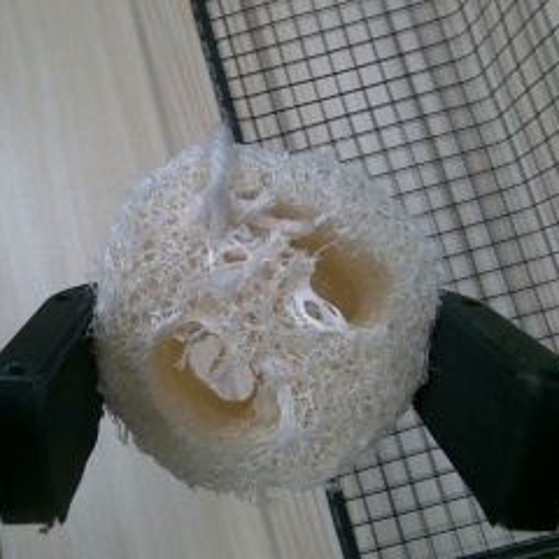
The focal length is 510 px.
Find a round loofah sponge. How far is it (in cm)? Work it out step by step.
Location: (269, 278)
Edge pixels: (248, 493), (280, 154)
Apparent size = sqrt((280 - 248)^2 + (493 - 154)^2) = 341 px
Real size ≈ 5.3 cm
Depth = focal length * real size / apparent size = 510 * 5.3 / 341 = 7.9 cm
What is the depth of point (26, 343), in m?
0.076
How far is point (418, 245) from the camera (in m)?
0.081
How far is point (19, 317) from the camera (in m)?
0.278
